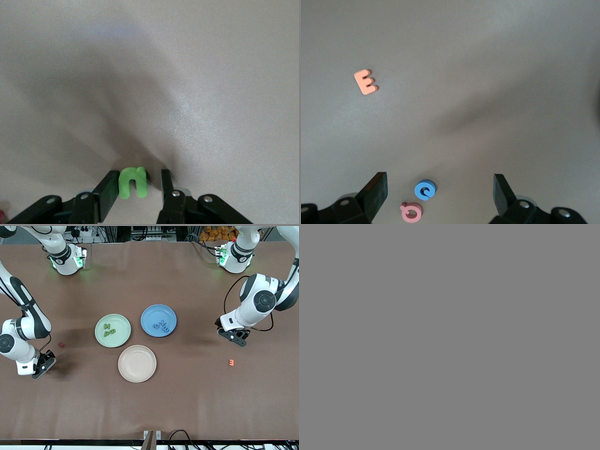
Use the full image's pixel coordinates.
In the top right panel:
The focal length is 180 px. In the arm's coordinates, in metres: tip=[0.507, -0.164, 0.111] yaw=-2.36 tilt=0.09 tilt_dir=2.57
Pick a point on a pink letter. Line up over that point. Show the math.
Pink letter: at (411, 212)
Where the gripper would land: (443, 141)
Error right in the image ≈ -0.057 m
Error up in the image ≈ -0.125 m
Image right, in the arm's axes = (cos(yaw), sin(yaw)) = (cos(-2.36), sin(-2.36)) = (-0.710, -0.704)
Image up, in the arm's axes = (-sin(yaw), cos(yaw)) = (0.704, -0.710)
Move = error right × image right + error up × image up = -0.057 × (-0.710, -0.704) + (-0.125) × (0.704, -0.710) = (-0.048, 0.129) m
New position = tip + move = (0.507, -0.164) + (-0.048, 0.129) = (0.459, -0.035) m
Length of the move = √((-0.048)² + 0.129²) = 0.138 m
Lined up to begin with (within 0.02 m)? 0.138 ≥ 0.02, so no
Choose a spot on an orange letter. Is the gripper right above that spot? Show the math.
Orange letter: at (365, 81)
Where the gripper would land: (443, 141)
Error right in the image ≈ -0.106 m
Error up in the image ≈ 0.092 m
Image right, in the arm's axes = (cos(yaw), sin(yaw)) = (cos(-2.36), sin(-2.36)) = (-0.710, -0.704)
Image up, in the arm's axes = (-sin(yaw), cos(yaw)) = (0.704, -0.710)
Move = error right × image right + error up × image up = -0.106 × (-0.710, -0.704) + 0.092 × (0.704, -0.710) = (0.140, 0.009) m
New position = tip + move = (0.507, -0.164) + (0.140, 0.009) = (0.647, -0.155) m
Length of the move = √(0.140² + 0.009²) = 0.140 m
Lined up (within 0.02 m)? 0.140 ≥ 0.02, so no
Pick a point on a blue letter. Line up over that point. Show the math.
Blue letter: at (425, 190)
Where the gripper would land: (443, 141)
Error right in the image ≈ -0.030 m
Error up in the image ≈ -0.080 m
Image right, in the arm's axes = (cos(yaw), sin(yaw)) = (cos(-2.36), sin(-2.36)) = (-0.710, -0.704)
Image up, in the arm's axes = (-sin(yaw), cos(yaw)) = (0.704, -0.710)
Move = error right × image right + error up × image up = -0.030 × (-0.710, -0.704) + (-0.080) × (0.704, -0.710) = (-0.035, 0.078) m
New position = tip + move = (0.507, -0.164) + (-0.035, 0.078) = (0.472, -0.086) m
Length of the move = √((-0.035)² + 0.078²) = 0.085 m
Lined up to begin with (within 0.02 m)? 0.085 ≥ 0.02, so no
